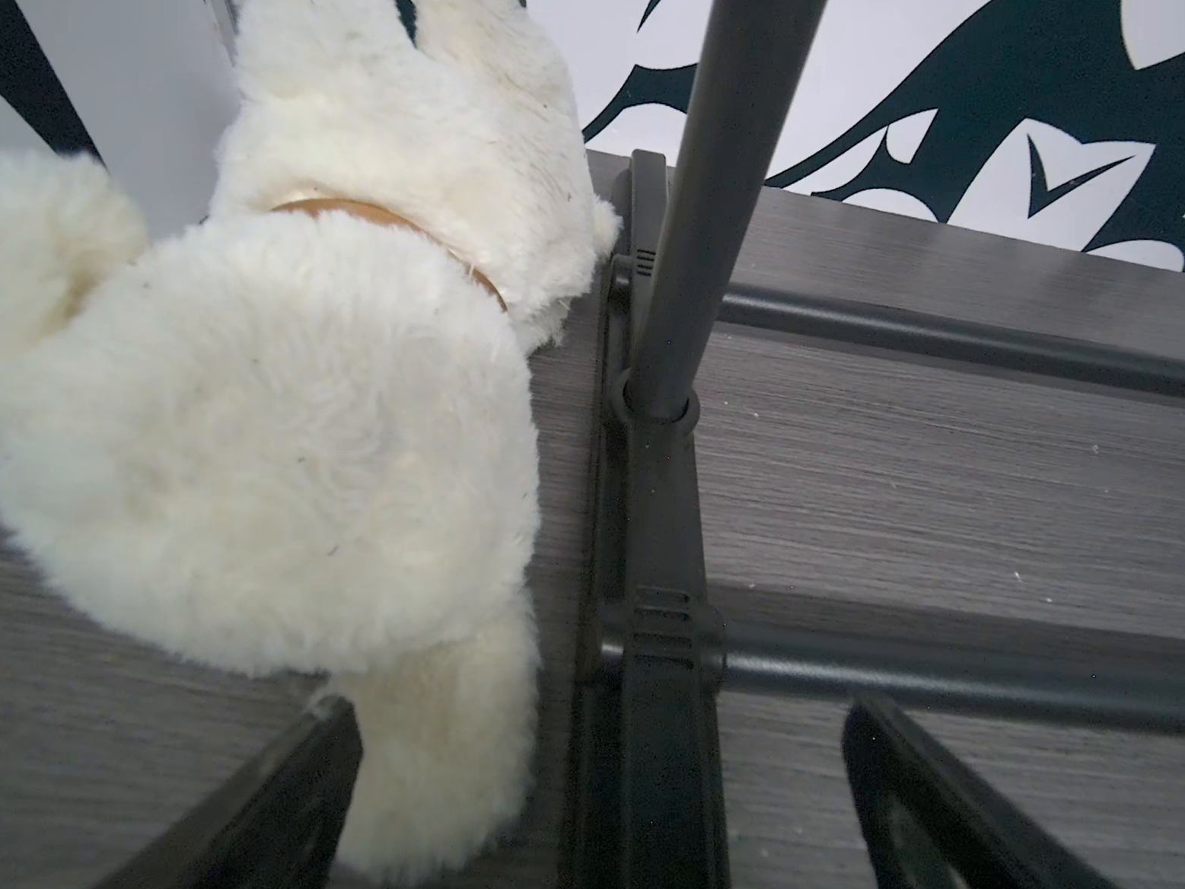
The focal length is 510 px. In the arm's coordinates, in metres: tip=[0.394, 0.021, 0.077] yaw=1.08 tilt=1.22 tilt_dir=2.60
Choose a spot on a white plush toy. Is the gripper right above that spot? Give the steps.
White plush toy: at (240, 407)
Going straight down, the gripper lands at: (560, 791)
Offset right in the picture: about -0.068 m
Offset up in the picture: about 0.038 m
Picture right, in the arm's axes = (cos(yaw), sin(yaw)) = (cos(1.08), sin(1.08)) = (0.471, 0.882)
Picture up, in the arm's axes = (-sin(yaw), cos(yaw)) = (-0.882, 0.471)
Move = offset right * picture right + offset up * picture up = -0.068 * (0.471, 0.882) + 0.038 * (-0.882, 0.471) = (-0.066, -0.042) m
Goal = tip + move = (0.394, 0.021) + (-0.066, -0.042) = (0.328, -0.021) m
Distance to move = sqrt((-0.066)^2 + (-0.042)^2) = 0.078 m
Lined up (within 0.02 m)? 0.078 >= 0.02, so no
